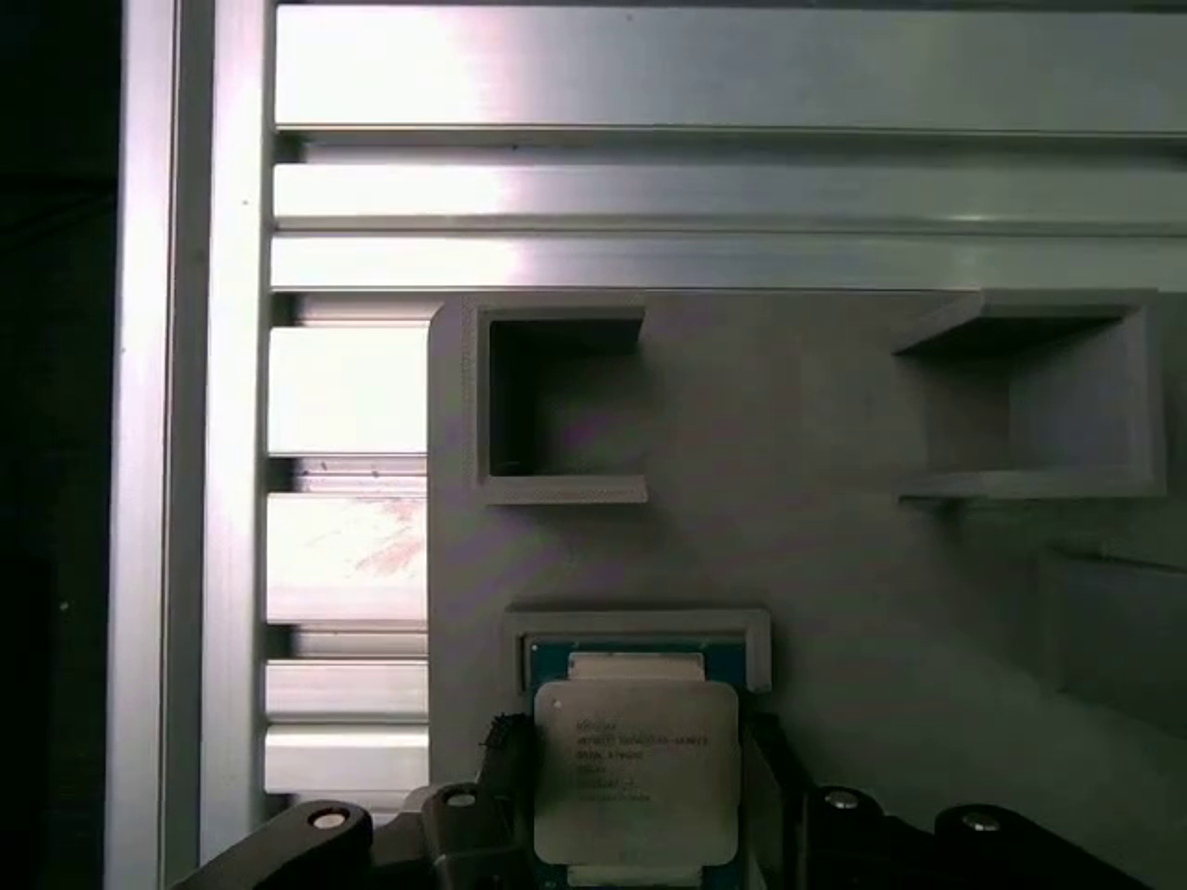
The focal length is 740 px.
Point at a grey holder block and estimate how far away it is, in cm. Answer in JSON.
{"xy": [1041, 381], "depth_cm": 15.5}
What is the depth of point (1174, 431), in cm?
17.0
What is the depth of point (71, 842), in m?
0.991
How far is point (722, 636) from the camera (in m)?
0.157
